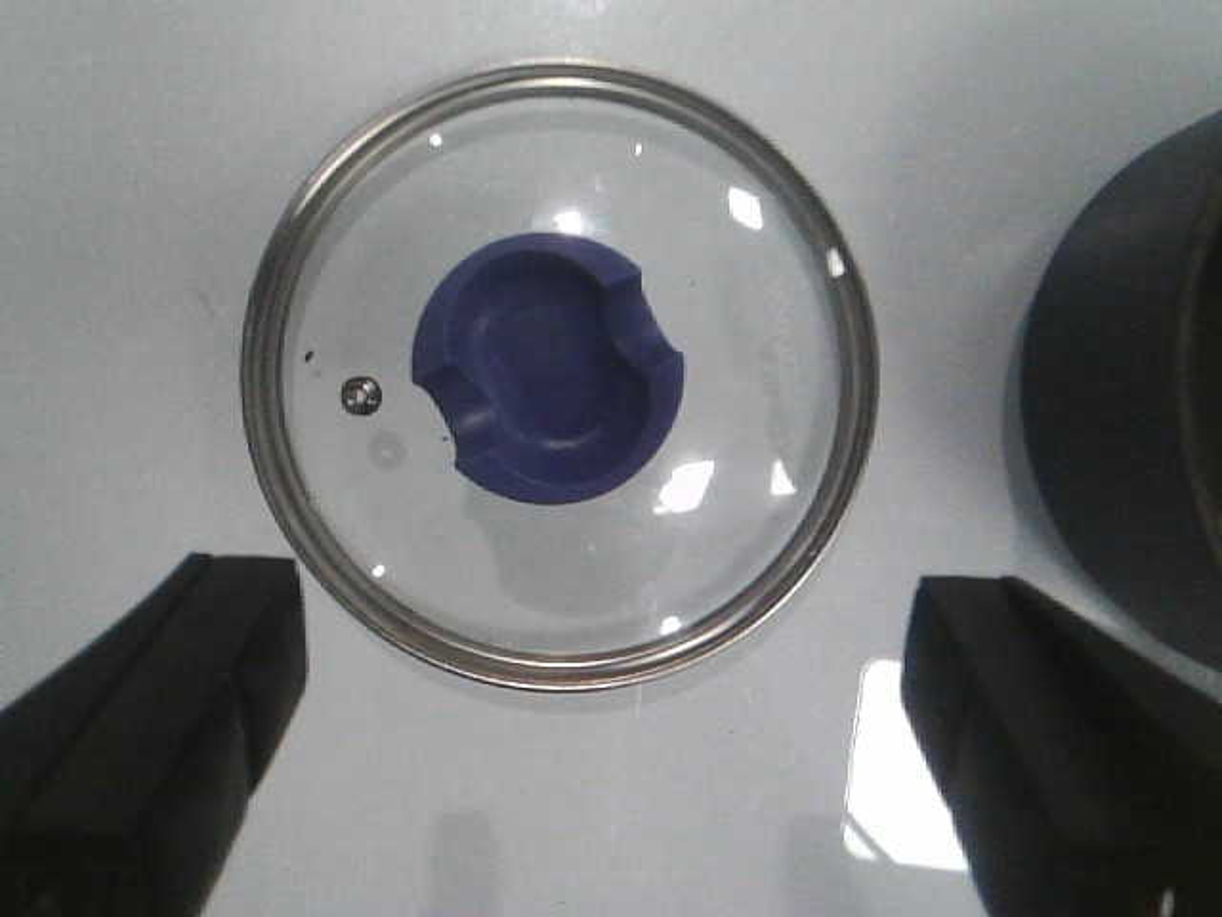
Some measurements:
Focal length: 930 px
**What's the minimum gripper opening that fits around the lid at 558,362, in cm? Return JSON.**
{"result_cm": 17.4}

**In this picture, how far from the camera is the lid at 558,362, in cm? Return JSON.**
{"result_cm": 21.2}

